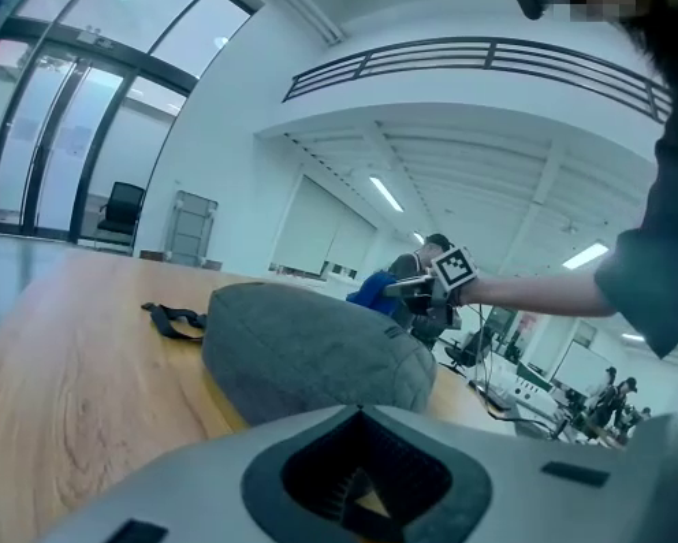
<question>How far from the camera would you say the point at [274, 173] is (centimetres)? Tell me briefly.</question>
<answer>Along the camera's viewing axis, the point at [274, 173] is 367.1 centimetres out.</answer>
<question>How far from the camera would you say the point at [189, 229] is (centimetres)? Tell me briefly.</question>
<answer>Along the camera's viewing axis, the point at [189, 229] is 285.1 centimetres out.</answer>
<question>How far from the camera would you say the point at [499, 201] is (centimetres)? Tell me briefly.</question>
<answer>Along the camera's viewing axis, the point at [499, 201] is 243.9 centimetres out.</answer>
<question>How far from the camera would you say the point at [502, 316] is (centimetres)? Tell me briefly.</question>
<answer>Along the camera's viewing axis, the point at [502, 316] is 438.6 centimetres out.</answer>
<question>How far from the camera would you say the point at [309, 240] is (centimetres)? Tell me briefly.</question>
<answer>Along the camera's viewing axis, the point at [309, 240] is 493.4 centimetres out.</answer>
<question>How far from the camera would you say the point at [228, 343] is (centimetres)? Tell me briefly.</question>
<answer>Along the camera's viewing axis, the point at [228, 343] is 20.4 centimetres out.</answer>
